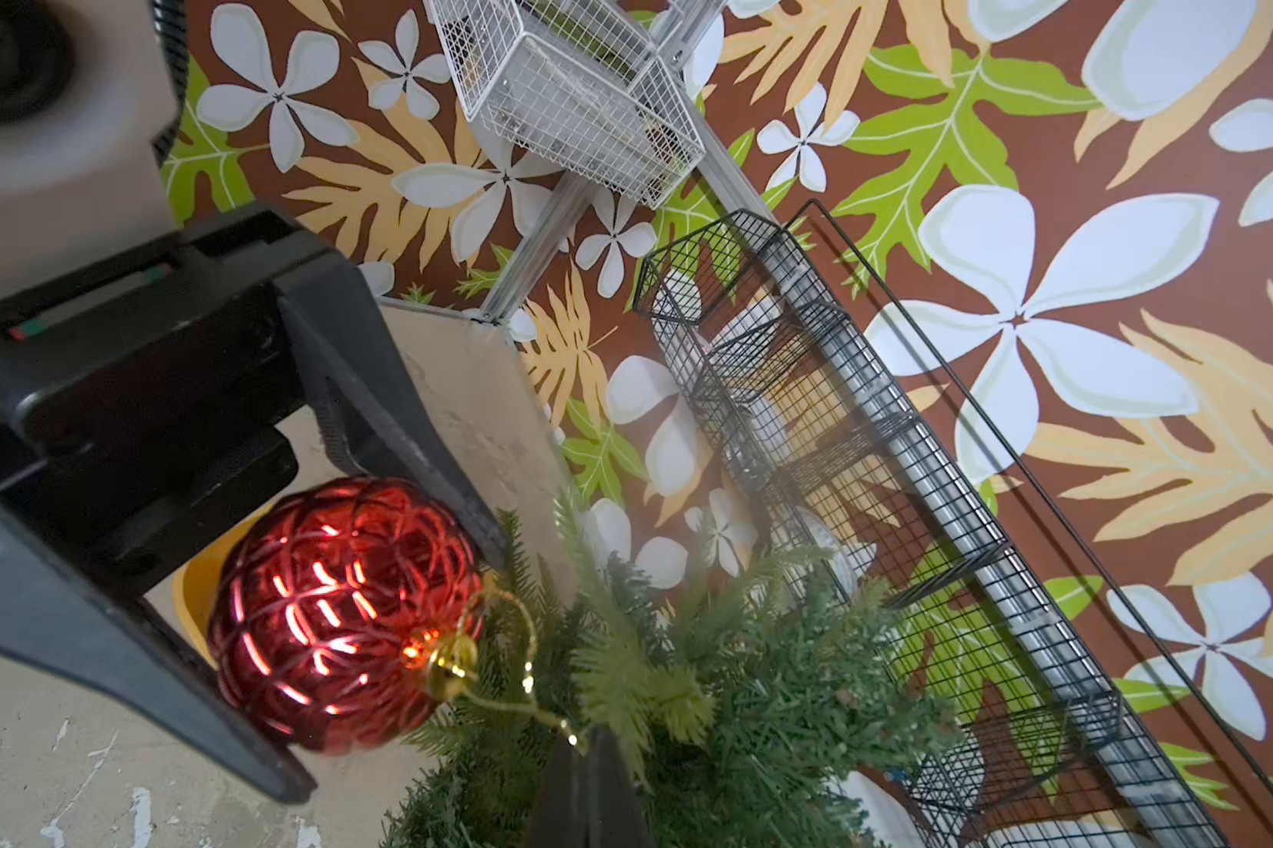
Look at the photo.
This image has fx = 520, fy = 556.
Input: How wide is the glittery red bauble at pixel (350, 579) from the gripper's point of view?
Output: 4.3 cm
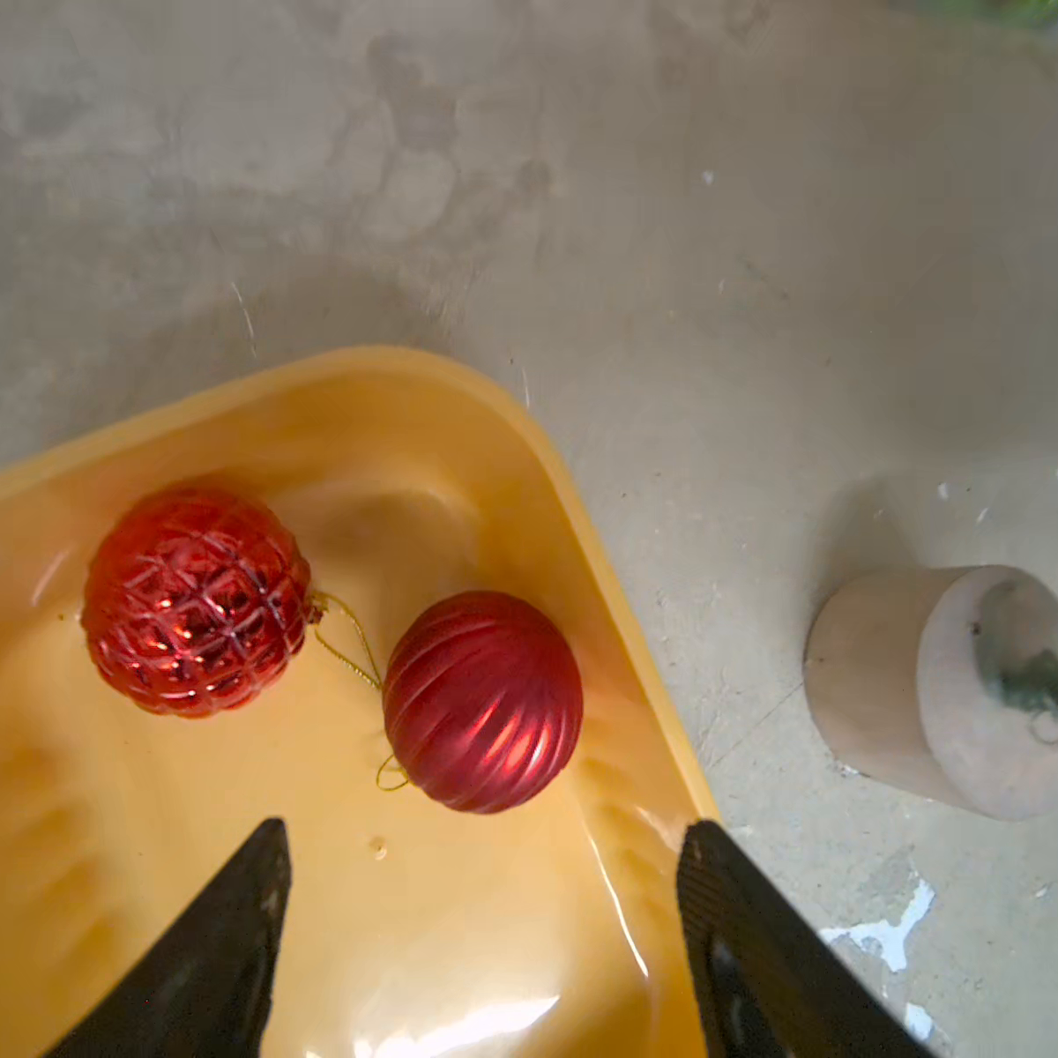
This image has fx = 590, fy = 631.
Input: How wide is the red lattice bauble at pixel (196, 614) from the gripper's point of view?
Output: 5.3 cm
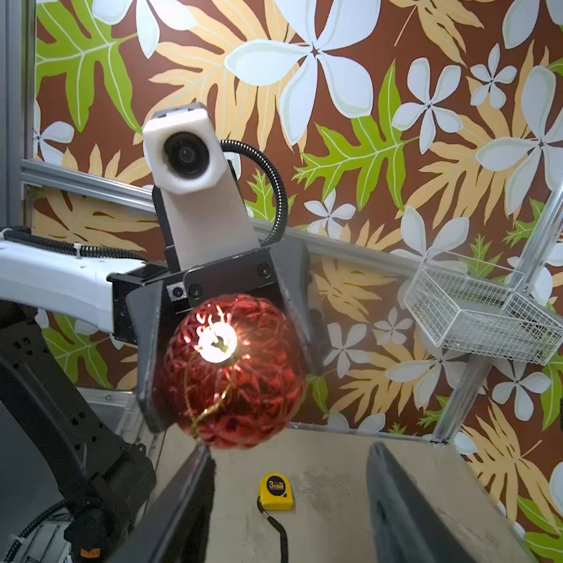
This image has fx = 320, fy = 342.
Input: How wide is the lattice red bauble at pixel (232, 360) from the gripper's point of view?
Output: 5.0 cm
